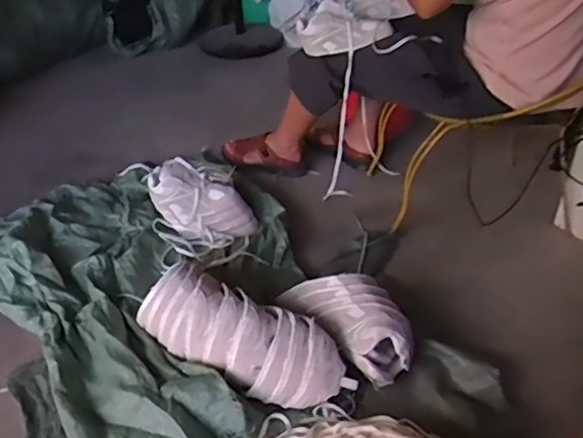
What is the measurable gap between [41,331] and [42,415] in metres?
0.209

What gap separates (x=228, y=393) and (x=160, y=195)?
2.259ft

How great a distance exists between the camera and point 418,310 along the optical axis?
73.13 inches

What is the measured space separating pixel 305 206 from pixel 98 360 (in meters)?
1.094

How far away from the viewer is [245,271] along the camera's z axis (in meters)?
1.480

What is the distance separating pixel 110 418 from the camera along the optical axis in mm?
1025

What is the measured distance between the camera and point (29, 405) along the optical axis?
108.5cm

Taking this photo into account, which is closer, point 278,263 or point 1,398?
point 1,398

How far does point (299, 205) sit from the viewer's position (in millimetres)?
2113

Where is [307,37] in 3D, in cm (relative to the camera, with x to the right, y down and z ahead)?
(4.2, -48.0, 156.7)

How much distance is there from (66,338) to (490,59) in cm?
122.6

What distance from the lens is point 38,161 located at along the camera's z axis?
79.76 inches

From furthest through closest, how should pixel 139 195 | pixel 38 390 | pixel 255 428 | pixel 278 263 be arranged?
pixel 139 195
pixel 278 263
pixel 38 390
pixel 255 428

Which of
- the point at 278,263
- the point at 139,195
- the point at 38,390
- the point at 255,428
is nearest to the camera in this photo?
the point at 255,428

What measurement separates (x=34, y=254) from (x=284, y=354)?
0.713 meters

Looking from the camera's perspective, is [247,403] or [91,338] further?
[91,338]

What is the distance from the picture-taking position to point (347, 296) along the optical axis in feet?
3.877

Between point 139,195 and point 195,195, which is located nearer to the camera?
point 195,195

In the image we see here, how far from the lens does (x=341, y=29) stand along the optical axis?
1.532 m

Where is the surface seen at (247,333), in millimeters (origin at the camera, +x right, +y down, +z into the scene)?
(-80, 207, 1065)

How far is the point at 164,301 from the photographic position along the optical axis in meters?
1.179

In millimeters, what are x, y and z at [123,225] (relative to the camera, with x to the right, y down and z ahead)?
(-465, 17, 1614)

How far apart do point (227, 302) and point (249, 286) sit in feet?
1.311
